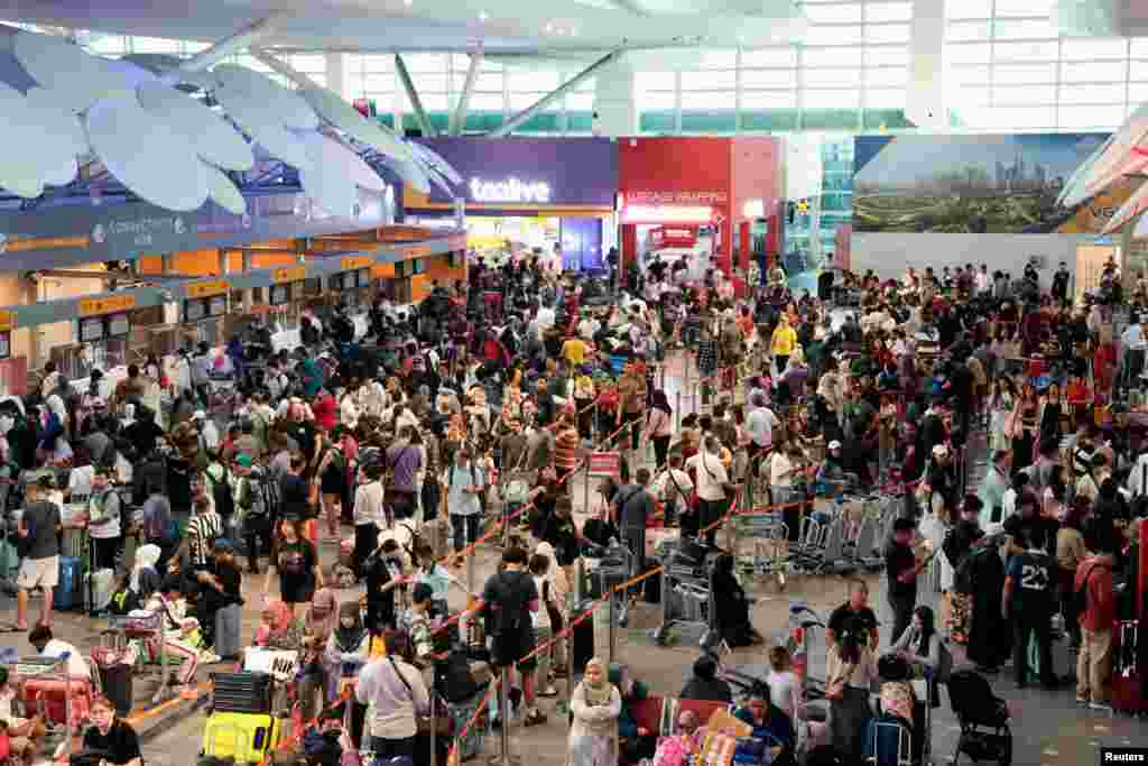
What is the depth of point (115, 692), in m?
12.24
